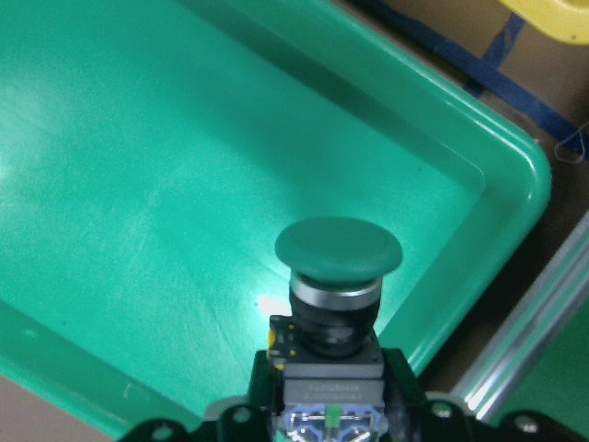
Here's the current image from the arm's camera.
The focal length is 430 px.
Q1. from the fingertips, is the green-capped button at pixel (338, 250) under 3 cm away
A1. No

